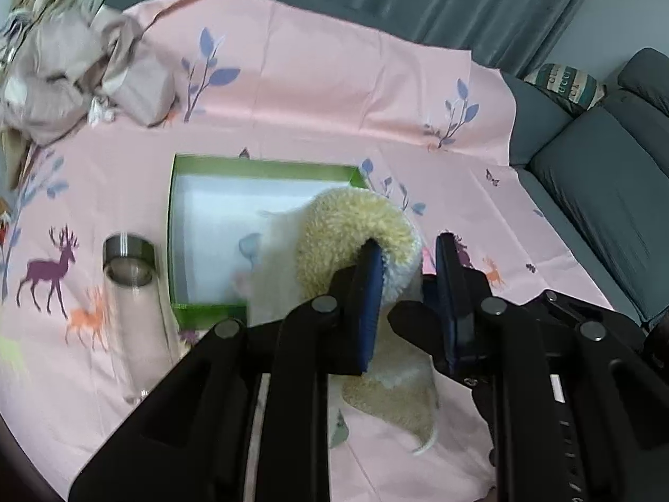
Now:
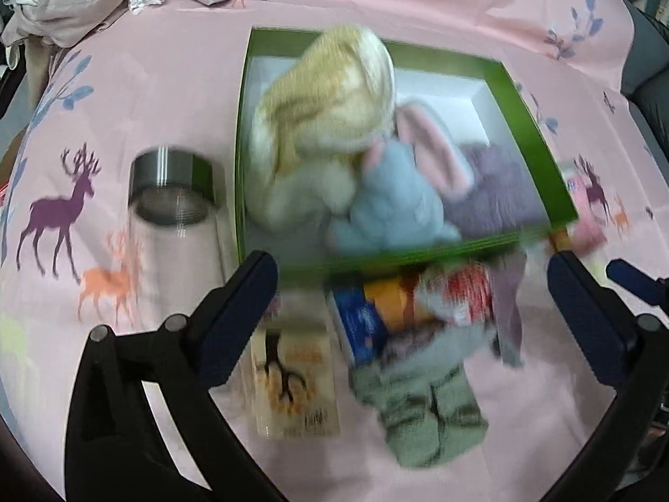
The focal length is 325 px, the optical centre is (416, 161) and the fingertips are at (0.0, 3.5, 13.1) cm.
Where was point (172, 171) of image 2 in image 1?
[129, 249]
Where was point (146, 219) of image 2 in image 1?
[113, 279]
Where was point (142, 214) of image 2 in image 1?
[111, 275]
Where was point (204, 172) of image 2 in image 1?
[149, 251]
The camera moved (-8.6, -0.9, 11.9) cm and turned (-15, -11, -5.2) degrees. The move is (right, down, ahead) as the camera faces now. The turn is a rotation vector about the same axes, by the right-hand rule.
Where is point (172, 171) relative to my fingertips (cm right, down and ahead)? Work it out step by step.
Match in image 1: (129, 249)
Lens distortion: too large to triangulate
Estimated depth ≈ 15.2 cm
Right of the camera ≈ -14.3 cm
Down from the camera ≈ 0.6 cm
Offset = (right, down, depth) - fingertips = (-14.3, 0.6, 15.2) - (0.0, 3.5, 13.1) = (-14.3, -2.9, 2.1) cm
Is that point where the fingertips would close? no
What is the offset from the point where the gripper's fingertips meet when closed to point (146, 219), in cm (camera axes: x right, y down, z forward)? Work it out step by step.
Match in image 1: (113, 279)
Lens distortion: too large to triangulate
Estimated depth ≈ 16.2 cm
Right of the camera ≈ -18.4 cm
Down from the camera ≈ 3.9 cm
Offset = (right, down, depth) - fingertips = (-18.4, 3.9, 16.2) - (0.0, 3.5, 13.1) = (-18.4, 0.4, 3.1) cm
Is that point where the fingertips would close? no
